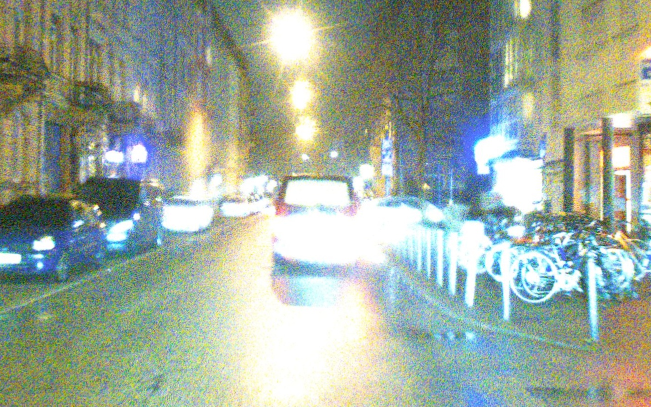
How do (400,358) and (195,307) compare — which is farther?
(195,307)

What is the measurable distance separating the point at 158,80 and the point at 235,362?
1633 inches

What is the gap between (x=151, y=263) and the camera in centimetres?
1832

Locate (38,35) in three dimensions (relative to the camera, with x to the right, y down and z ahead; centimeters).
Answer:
(-941, -526, 2650)

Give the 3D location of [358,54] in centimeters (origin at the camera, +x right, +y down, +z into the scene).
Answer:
(116, -503, 2855)

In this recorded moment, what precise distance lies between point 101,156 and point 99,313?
22237mm

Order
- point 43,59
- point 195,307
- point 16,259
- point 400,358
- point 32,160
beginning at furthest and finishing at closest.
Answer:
point 32,160 > point 43,59 > point 16,259 > point 195,307 > point 400,358

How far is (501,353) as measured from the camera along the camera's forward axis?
814 cm

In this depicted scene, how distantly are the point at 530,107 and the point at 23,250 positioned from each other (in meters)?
30.1

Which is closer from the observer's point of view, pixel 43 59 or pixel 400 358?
pixel 400 358

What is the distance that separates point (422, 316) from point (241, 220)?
45065mm

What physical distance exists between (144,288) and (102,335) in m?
4.34

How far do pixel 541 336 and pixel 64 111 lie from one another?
77.6 feet

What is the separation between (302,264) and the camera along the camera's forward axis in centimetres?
1629

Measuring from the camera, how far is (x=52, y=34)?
91.4 feet

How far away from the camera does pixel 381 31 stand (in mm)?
31659

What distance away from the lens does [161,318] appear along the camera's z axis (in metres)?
10.2

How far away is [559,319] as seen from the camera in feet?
32.6

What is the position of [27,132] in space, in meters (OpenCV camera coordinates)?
(-9.51, -2.17, 25.81)

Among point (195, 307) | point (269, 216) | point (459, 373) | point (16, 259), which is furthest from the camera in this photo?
point (269, 216)

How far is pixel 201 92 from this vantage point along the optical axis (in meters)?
65.9

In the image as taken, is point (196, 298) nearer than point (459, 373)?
No

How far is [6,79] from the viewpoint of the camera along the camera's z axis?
2210 centimetres
